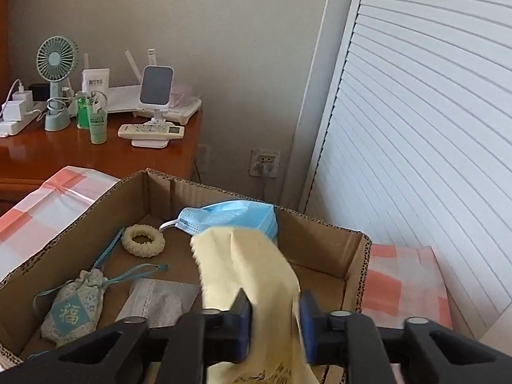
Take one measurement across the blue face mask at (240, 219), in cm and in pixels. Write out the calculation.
Real size: about 9.7 cm
Edges: (179, 214), (276, 222)
Size in pixels = sqrt((276 - 179)^2 + (222 - 214)^2) = 97 px
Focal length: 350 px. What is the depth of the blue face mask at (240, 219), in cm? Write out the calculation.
Depth = focal length * real size / size in pixels = 350 * 9.7 / 97 = 35.0 cm
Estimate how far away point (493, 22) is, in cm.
31.6
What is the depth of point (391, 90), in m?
0.589
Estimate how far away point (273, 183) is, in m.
1.091
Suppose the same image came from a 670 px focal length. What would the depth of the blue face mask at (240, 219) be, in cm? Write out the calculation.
Depth = focal length * real size / size in pixels = 670 * 9.7 / 97 = 67.0 cm
